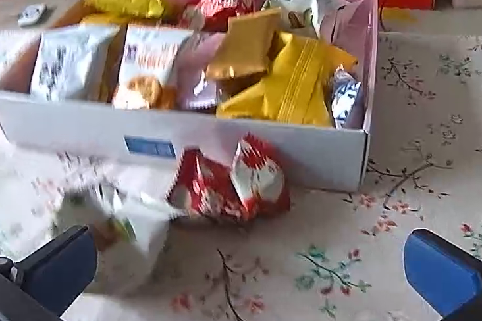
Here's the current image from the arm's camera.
gripper opening for the red snack packet @ 257,174 (centimeters) = 2.8
depth of the red snack packet @ 257,174 (centimeters) = 25.3
the blue label @ 137,145 observed depth (centimeters) = 28.9
